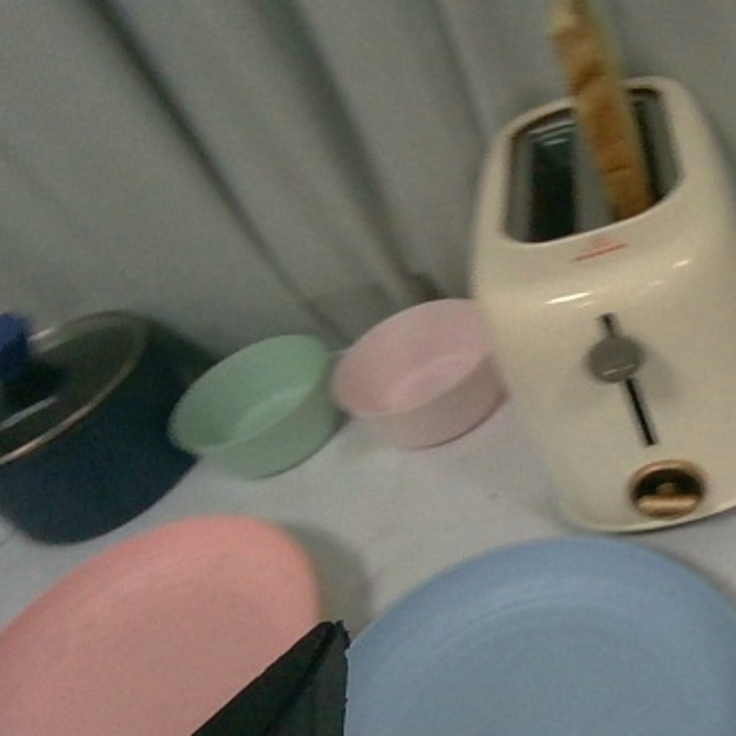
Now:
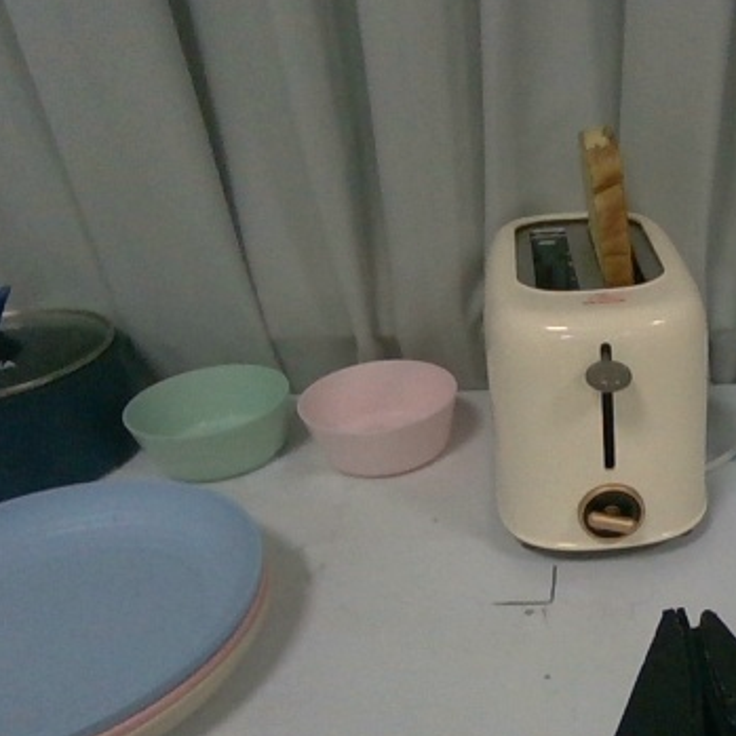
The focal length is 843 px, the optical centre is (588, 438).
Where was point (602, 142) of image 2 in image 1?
[571, 22]
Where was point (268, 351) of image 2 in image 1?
[304, 311]
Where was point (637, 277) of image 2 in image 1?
[653, 189]
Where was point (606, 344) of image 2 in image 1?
[608, 315]
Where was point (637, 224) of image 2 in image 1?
[655, 93]
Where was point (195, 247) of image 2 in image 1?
[191, 227]
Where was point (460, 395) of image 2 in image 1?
hidden
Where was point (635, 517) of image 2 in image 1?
[695, 492]
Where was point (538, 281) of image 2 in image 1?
[536, 219]
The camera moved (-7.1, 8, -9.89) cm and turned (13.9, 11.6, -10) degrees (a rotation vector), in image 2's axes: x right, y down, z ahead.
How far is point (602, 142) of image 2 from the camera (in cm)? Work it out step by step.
In image 1: (571, 22)
Lens distortion: small
With the camera's turn undone = (571, 22) rotated by (-13.9, -11.6, 10) degrees = (457, 237)
Disparity in x = 457 − 602 = -145 px
Pixels from centre = 457 − 588 = -131 px
Depth = (focal length × move right − pixels from centre × move ahead) / disparity = (843 × (-7.1) − (-131) × (-9.89)) / (-145) = (-5985.3 − 1295.59) / (-145) = -7280.89 / (-145) = 50.2 cm
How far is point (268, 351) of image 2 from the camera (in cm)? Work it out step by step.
In image 1: (304, 311)
Lens distortion: small
With the camera's turn undone = (304, 311) rotated by (-13.9, -11.6, 10) degrees = (115, 447)
Disparity in x = 115 − 268 = -153 px
Pixels from centre = 115 − 588 = -473 px
Depth = (focal length × move right − pixels from centre × move ahead) / disparity = (843 × (-7.1) − (-473) × (-9.89)) / (-153) = (-5985.3 − 4677.97) / (-153) = -10663.27 / (-153) = 69.7 cm
